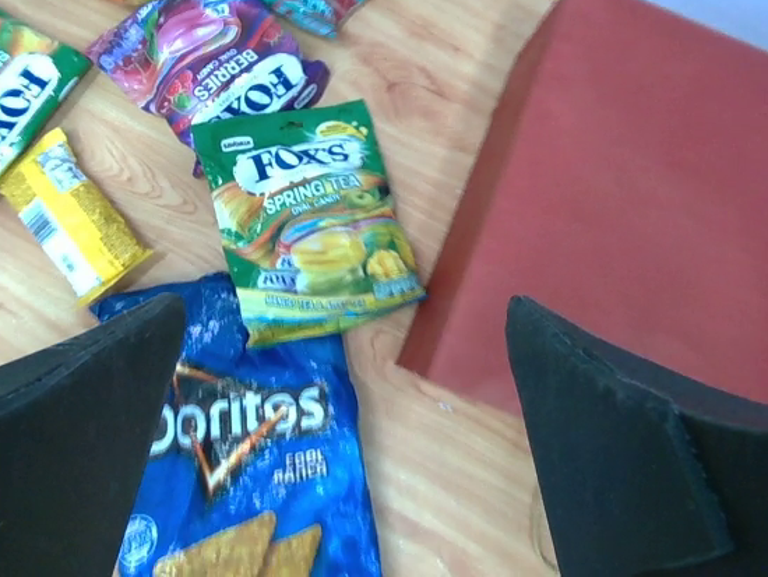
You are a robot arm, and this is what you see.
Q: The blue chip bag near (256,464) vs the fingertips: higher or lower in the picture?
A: The blue chip bag near (256,464) is lower in the picture.
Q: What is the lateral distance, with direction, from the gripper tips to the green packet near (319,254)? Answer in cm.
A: Roughly 2.6 cm left.
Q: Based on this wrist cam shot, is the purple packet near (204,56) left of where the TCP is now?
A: Yes
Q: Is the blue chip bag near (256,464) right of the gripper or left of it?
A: left
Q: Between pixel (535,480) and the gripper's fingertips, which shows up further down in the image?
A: Pixel (535,480) is further down in the image.
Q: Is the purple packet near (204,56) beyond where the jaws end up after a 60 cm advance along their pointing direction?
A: No
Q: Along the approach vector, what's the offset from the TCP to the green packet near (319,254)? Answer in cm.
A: That'd be 14.9 cm.
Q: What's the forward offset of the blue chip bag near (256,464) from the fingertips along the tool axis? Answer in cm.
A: Looks like 3.6 cm.
